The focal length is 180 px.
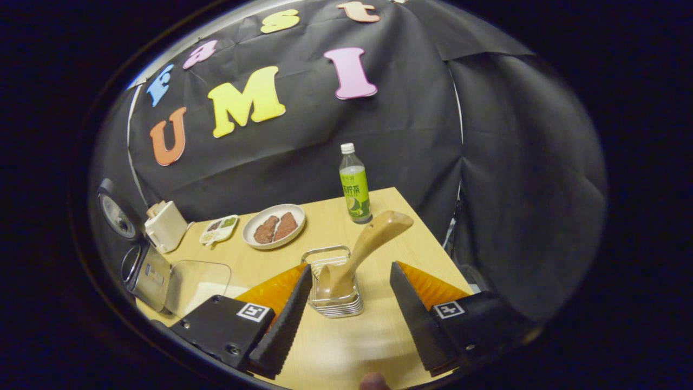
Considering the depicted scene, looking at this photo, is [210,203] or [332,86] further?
[210,203]

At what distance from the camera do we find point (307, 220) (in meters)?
0.50

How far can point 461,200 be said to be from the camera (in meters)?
0.79

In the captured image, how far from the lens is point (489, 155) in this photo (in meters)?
0.53

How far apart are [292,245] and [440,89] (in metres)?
0.90

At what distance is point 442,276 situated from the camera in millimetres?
238

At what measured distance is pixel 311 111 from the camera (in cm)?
59.1

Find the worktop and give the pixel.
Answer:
(346,347)

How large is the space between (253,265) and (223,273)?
98mm

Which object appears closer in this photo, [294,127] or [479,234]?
[294,127]

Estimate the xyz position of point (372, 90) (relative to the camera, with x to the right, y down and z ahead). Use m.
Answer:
(0.103, -0.490, 0.569)

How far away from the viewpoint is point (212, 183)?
638 millimetres

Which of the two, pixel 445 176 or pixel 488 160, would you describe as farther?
pixel 445 176

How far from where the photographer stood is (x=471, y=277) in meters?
0.78

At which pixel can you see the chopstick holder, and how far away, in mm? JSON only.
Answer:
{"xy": [339, 312], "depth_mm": 194}

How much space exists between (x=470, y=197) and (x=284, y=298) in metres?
0.91

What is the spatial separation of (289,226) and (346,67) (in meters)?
0.71

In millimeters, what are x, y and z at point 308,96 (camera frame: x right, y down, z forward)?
(-153, -458, 564)

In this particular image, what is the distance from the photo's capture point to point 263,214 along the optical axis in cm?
53.7
